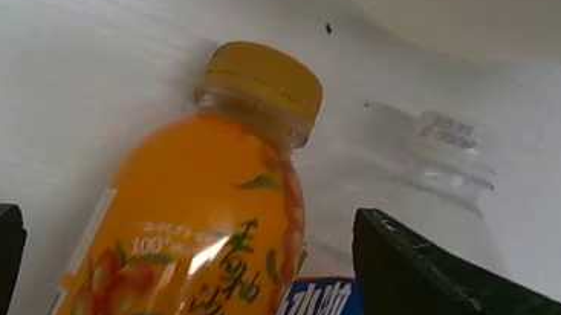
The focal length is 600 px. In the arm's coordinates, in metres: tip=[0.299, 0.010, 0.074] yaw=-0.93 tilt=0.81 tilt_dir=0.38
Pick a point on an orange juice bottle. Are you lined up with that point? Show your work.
Orange juice bottle: at (184, 266)
Spot straight below the gripper: (176, 214)
Gap right in the picture ≈ 0.000 m
Gap up in the picture ≈ -0.013 m
Picture right, in the arm's axes = (cos(yaw), sin(yaw)) = (cos(-0.93), sin(-0.93)) = (0.598, -0.802)
Picture up, in the arm's axes = (-sin(yaw), cos(yaw)) = (0.802, 0.598)
Move = gap right * picture right + gap up * picture up = 0.000 * (0.598, -0.802) + (-0.013) * (0.802, 0.598) = (-0.010, -0.008) m
Goal = tip + move = (0.299, 0.010) + (-0.010, -0.008) = (0.289, 0.002) m
Length of the move = sqrt((-0.010)^2 + (-0.008)^2) = 0.013 m
Lined up (within 0.02 m)? 0.013 < 0.02, so yes
